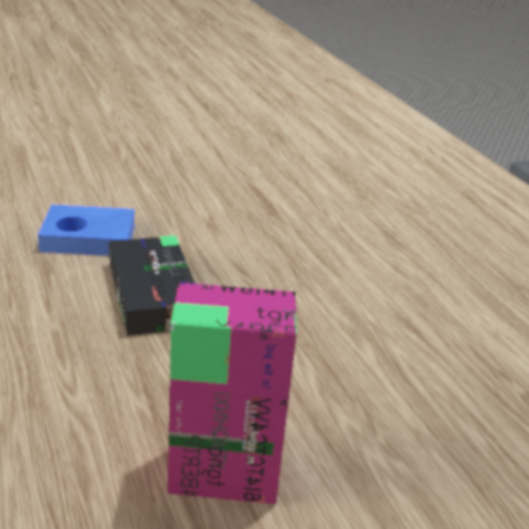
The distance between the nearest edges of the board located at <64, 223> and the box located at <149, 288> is 0.009 metres.
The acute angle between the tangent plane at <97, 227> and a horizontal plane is 0°.
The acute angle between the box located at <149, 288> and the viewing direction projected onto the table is 20°.
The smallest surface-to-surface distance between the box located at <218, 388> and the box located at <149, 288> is 0.117 metres.
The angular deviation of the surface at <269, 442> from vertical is 0°.
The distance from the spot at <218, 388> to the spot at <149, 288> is 0.197 metres.
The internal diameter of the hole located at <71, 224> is 0.028 metres.
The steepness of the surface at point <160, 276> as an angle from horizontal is 0°.
